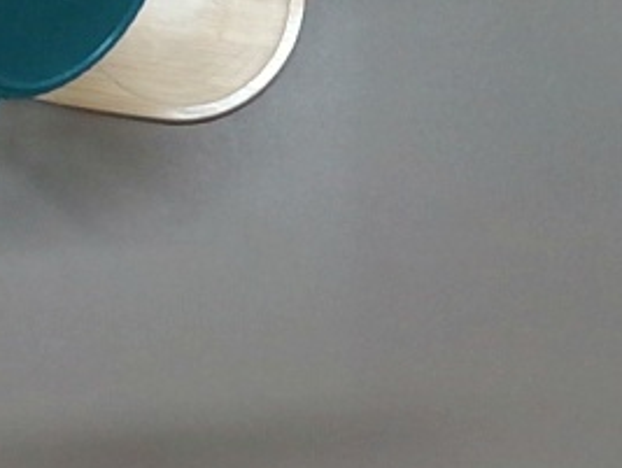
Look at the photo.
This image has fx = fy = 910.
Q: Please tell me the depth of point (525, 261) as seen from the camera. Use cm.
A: approx. 54.3 centimeters
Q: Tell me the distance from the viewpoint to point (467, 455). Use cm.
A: approx. 53.9 centimeters
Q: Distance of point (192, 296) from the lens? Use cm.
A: approx. 51.5 centimeters
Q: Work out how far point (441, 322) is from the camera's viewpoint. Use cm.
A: approx. 53.6 centimeters
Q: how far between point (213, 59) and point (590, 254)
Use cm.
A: approx. 24.6 centimeters
